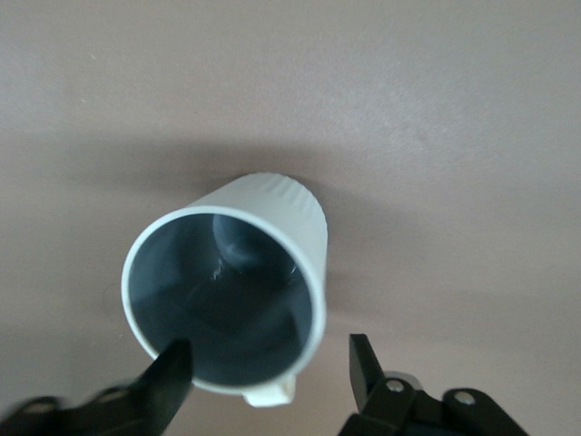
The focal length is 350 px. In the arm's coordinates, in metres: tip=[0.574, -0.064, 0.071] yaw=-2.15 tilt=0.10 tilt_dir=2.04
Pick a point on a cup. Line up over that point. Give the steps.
Cup: at (224, 274)
Spot straight below the gripper: (269, 347)
Error right in the image ≈ -0.035 m
Error up in the image ≈ 0.013 m
Image right, in the arm's axes = (cos(yaw), sin(yaw)) = (cos(-2.15), sin(-2.15)) = (-0.547, -0.837)
Image up, in the arm's axes = (-sin(yaw), cos(yaw)) = (0.837, -0.547)
Move = error right × image right + error up × image up = -0.035 × (-0.547, -0.837) + 0.013 × (0.837, -0.547) = (0.030, 0.022) m
New position = tip + move = (0.574, -0.064) + (0.030, 0.022) = (0.604, -0.042) m
Distance to move = √(0.030² + 0.022²) = 0.037 m
Lined up before the move (within 0.02 m)? 0.037 ≥ 0.02, so no
